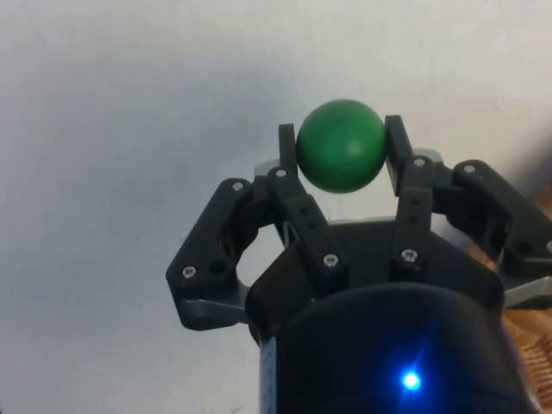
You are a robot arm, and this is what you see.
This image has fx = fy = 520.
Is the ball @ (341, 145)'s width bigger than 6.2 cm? Nope
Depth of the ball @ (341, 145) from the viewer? 19.8 cm
